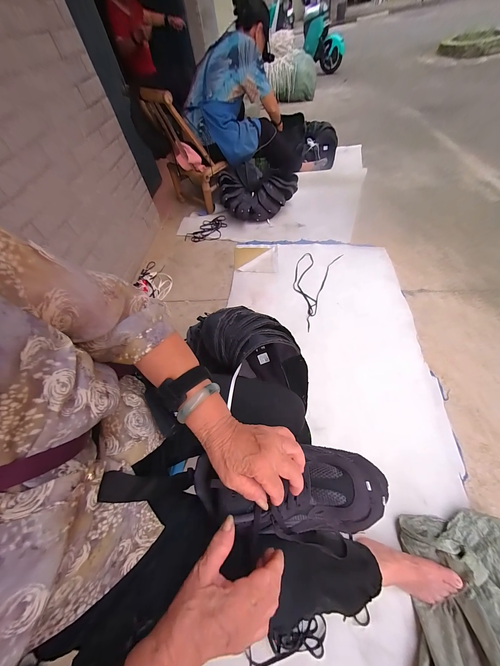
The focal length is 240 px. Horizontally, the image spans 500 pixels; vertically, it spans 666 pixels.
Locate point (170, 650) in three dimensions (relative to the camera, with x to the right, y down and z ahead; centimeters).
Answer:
(-7.0, 28.2, 19.2)

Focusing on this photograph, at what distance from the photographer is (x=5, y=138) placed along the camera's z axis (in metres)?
0.699

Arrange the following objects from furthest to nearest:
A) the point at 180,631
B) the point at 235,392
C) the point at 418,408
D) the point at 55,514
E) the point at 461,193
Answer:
the point at 461,193 > the point at 418,408 > the point at 235,392 > the point at 180,631 > the point at 55,514

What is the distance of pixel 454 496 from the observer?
61.5cm

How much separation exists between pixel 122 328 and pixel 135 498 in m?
0.210

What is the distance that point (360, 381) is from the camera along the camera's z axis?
2.659 feet

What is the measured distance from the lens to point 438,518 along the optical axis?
58.7cm

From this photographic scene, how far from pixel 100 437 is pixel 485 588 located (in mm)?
836

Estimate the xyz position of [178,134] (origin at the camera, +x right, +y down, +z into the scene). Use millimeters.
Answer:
(-371, -1023, 1266)

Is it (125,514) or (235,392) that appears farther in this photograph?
(235,392)

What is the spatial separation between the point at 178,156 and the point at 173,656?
5.852 ft

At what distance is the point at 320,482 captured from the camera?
31.1 cm

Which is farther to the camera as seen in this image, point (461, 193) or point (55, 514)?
point (461, 193)

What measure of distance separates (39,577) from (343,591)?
0.413m

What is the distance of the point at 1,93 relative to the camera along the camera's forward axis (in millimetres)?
695

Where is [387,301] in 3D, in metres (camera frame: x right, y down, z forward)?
(0.573, -0.127, 1.010)

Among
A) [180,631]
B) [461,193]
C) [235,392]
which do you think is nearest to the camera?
[180,631]

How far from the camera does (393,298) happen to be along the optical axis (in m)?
1.021

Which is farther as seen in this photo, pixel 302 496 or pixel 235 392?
pixel 235 392

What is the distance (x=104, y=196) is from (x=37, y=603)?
1.354 m

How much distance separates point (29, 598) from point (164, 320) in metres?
0.261

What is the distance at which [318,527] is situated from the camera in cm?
33.0

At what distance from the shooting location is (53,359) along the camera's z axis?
0.192m
